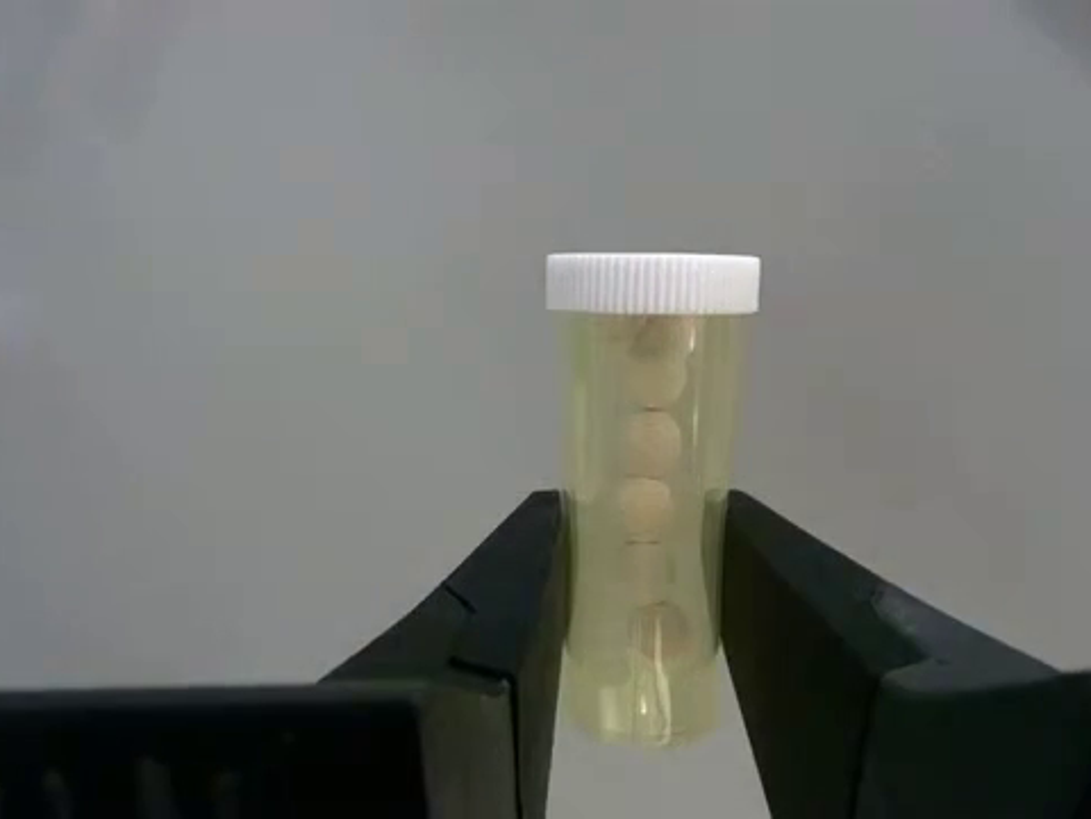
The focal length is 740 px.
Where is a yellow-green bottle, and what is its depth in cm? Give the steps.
Location: (658, 305)
Edges: (653, 255), (653, 745)
Size in pixels = 745 - 255 = 490 px
Actual size: about 6.1 cm
Distance from the camera = focal length * actual size / size in pixels = 740 * 6.1 / 490 = 9.2 cm
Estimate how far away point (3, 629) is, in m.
0.28
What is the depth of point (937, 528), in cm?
18.5
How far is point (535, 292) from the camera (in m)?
0.22
